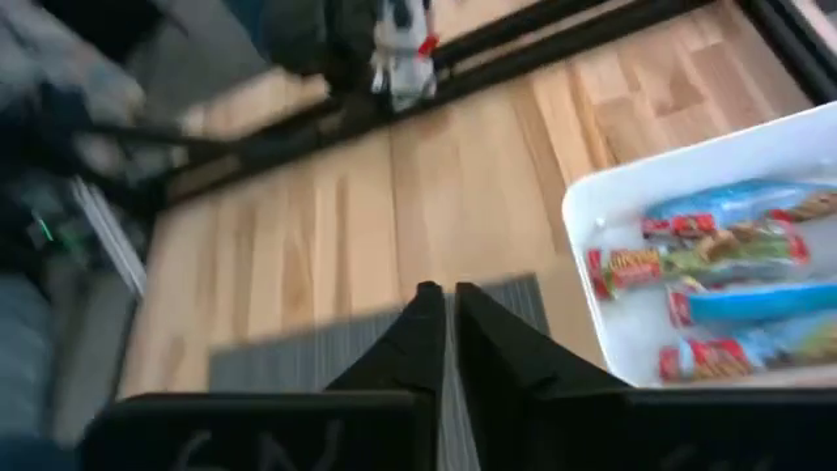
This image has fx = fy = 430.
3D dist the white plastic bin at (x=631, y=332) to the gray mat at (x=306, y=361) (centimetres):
28
